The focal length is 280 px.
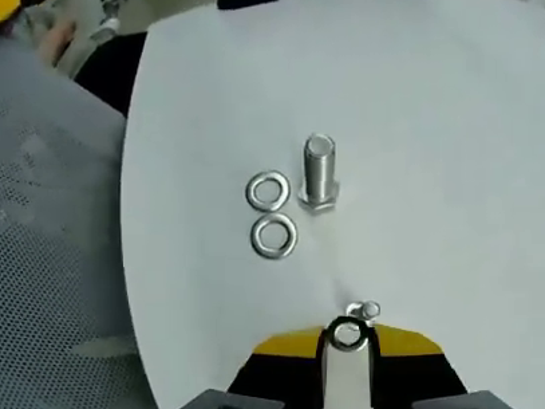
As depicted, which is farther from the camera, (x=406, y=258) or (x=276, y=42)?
(x=276, y=42)

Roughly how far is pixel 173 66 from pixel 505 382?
1.637ft

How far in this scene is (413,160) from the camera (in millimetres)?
225

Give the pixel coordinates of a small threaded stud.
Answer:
[364, 311]

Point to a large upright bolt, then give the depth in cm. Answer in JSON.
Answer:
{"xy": [318, 170], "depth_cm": 17.3}

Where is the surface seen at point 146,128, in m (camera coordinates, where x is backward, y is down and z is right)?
(-0.291, -0.083, -0.146)

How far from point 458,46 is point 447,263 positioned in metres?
0.334

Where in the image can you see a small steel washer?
(346,335)

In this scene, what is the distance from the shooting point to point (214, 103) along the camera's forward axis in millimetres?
289

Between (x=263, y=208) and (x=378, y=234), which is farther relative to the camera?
(x=263, y=208)

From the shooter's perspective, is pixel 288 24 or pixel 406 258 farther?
pixel 288 24

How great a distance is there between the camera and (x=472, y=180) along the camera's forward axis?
208 mm

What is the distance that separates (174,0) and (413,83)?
331.3cm

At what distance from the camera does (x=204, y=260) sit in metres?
0.213

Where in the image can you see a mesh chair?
(7,283)

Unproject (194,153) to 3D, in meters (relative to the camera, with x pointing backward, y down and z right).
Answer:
(-0.261, -0.047, -0.075)

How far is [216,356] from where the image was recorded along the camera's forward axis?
0.180 meters

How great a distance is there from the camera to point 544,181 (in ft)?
0.634

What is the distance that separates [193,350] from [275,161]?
167 millimetres

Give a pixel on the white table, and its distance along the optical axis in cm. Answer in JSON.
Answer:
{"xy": [504, 149], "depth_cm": 21.7}

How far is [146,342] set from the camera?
190 mm

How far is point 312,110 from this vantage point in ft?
0.867
